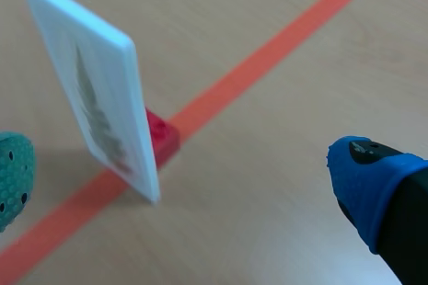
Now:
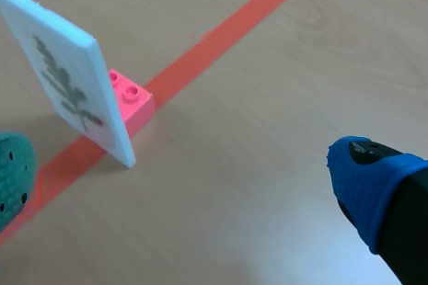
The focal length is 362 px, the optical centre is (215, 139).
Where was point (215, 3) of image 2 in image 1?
[262, 22]
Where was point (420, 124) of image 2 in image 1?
out of view
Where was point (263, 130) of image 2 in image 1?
[311, 139]
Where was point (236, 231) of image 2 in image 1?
[288, 234]
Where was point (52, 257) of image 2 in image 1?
[115, 254]
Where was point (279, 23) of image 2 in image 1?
[323, 40]
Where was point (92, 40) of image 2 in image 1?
moved
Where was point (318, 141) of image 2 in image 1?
hidden
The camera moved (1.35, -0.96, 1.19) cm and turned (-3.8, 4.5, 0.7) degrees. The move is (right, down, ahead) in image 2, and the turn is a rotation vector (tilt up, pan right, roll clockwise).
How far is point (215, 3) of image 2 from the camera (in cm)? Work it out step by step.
Same point in image 1: (262, 22)
Lens distortion: small
Corrected for the turn = (262, 22) rotated by (3.8, -4.5, -0.7) degrees = (232, -5)
Shift in x = 232 - 215 = 17 px
Pixels from centre = 232 - 215 = 17 px
Depth = (focal length * move right - pixels from centre * move ahead) / shift = (362 * 1.35 - 17 * 1.19) / 17 = (488.7 - 20.23) / 17 = 468.47 / 17 = 27.6 cm
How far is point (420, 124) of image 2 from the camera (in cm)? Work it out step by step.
Same point in image 1: out of view, so can't triangulate
Depth: about 22.3 cm
